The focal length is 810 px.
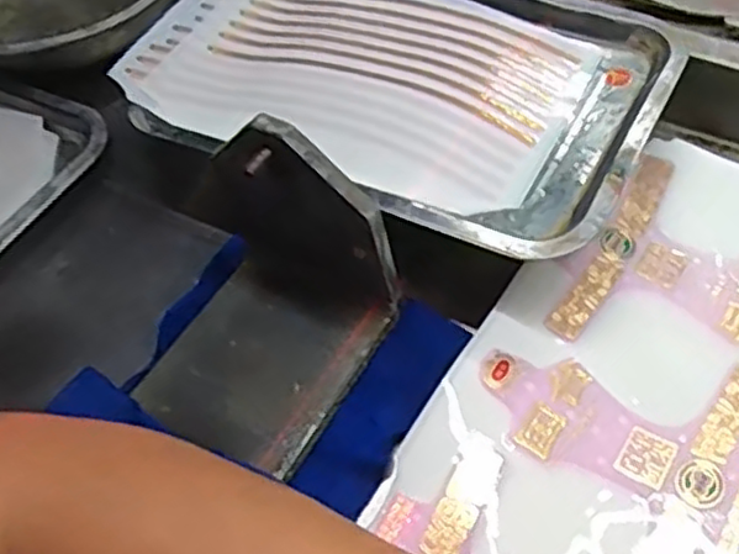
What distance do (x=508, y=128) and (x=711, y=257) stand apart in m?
0.137

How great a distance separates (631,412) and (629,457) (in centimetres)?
2.4

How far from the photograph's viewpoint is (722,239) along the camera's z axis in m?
0.436

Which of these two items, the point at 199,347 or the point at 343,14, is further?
the point at 343,14

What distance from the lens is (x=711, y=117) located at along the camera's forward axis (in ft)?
1.875

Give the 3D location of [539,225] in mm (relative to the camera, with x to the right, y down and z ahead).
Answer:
(90, -28, 419)

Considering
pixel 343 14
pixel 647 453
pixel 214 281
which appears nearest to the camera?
pixel 647 453

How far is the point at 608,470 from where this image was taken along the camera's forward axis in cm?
38.1

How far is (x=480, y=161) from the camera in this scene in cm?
45.5

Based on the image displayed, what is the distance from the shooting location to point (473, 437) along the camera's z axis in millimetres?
386

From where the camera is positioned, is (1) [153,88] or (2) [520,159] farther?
(1) [153,88]

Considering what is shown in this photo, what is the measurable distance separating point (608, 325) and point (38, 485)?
282 mm

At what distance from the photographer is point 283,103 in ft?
1.659

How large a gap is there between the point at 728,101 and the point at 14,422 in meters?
0.503

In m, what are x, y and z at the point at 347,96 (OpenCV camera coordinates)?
(-0.012, -0.111, 0.505)

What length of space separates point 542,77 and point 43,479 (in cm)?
35.8

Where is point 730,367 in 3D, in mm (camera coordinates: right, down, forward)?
(188, 47, 398)

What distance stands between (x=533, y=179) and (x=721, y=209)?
0.116 meters

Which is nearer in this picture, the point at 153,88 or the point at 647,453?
the point at 647,453

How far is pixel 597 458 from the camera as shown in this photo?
38.5 cm

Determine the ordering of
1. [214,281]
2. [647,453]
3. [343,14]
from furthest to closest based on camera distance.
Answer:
[343,14] > [214,281] > [647,453]

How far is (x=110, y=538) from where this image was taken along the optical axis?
0.802 ft

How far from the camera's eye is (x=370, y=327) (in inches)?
17.58
